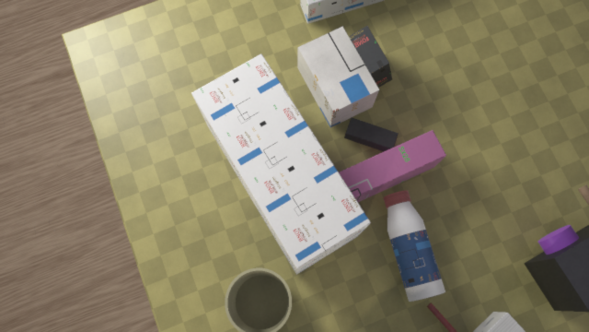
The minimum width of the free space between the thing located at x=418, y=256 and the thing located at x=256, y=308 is 12.7 centimeters.
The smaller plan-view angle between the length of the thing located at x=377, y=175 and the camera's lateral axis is 25°.
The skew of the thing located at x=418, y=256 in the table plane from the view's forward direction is 15°.
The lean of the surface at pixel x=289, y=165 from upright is 90°.
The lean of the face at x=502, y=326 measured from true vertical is 89°.
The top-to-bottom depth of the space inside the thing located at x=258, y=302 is 6.0 centimeters.
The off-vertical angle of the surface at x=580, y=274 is 90°.
